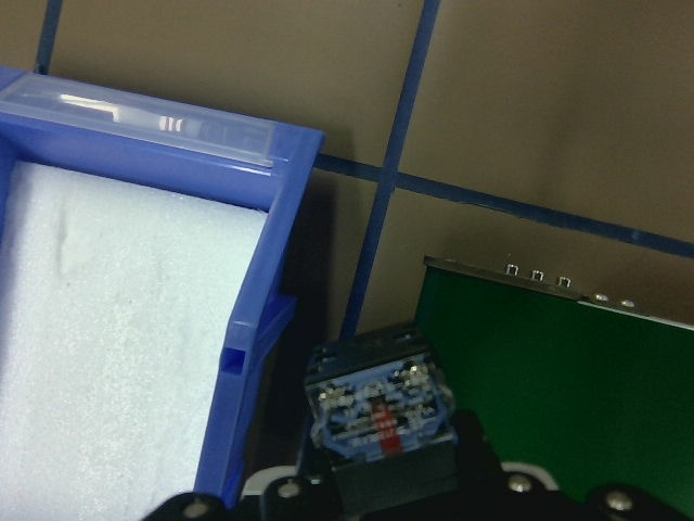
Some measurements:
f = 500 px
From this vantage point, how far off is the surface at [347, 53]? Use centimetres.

32.5 centimetres

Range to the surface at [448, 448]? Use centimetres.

13.9 centimetres

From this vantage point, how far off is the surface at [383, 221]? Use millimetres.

333 millimetres

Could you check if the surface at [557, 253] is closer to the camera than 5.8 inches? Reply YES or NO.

NO

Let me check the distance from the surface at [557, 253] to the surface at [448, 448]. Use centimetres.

22.9 centimetres

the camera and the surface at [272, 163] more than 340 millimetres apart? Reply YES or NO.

NO

